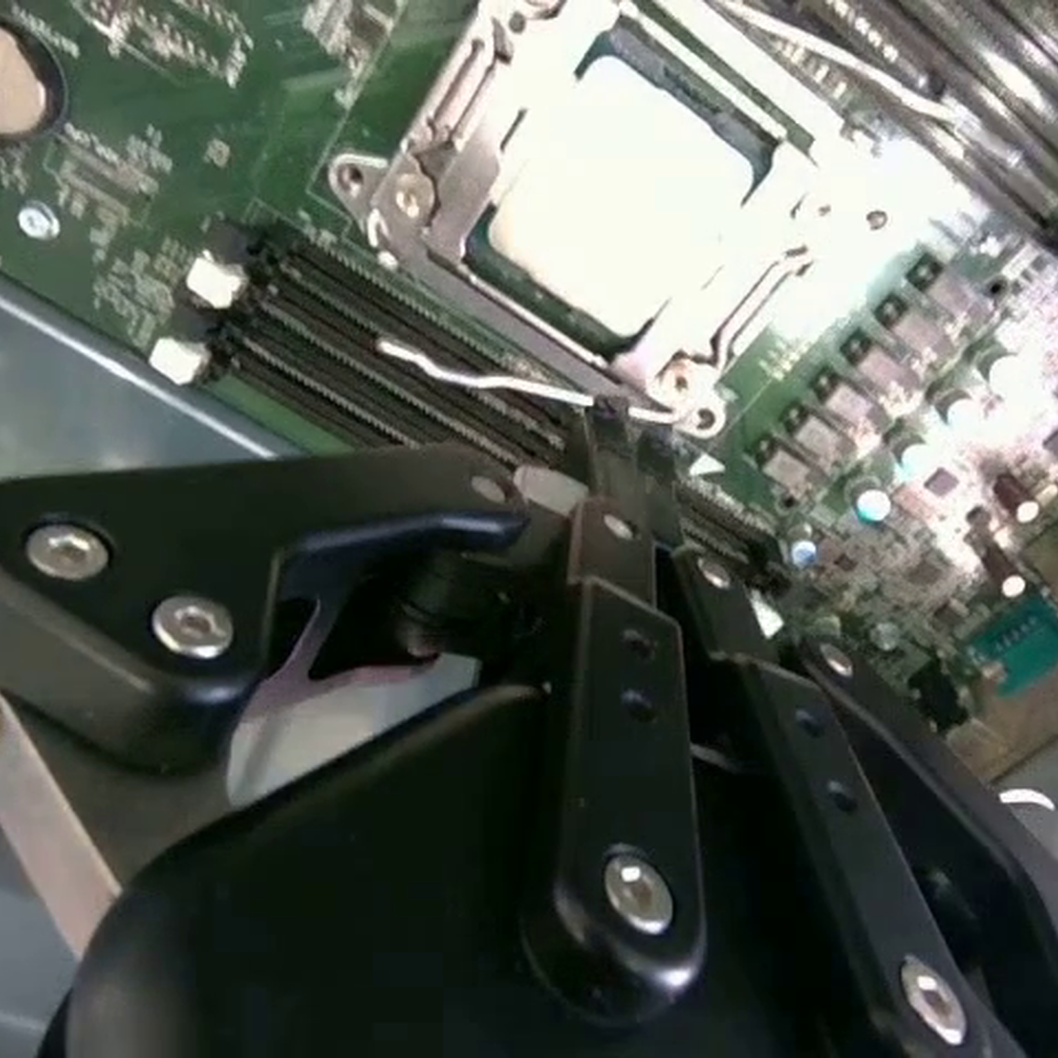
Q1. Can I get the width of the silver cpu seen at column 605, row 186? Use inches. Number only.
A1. 1.6

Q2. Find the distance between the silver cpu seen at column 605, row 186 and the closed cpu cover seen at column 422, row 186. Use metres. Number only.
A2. 0.037

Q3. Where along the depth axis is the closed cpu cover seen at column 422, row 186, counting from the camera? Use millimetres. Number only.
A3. 175

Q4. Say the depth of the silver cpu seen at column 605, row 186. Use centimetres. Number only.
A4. 17.2

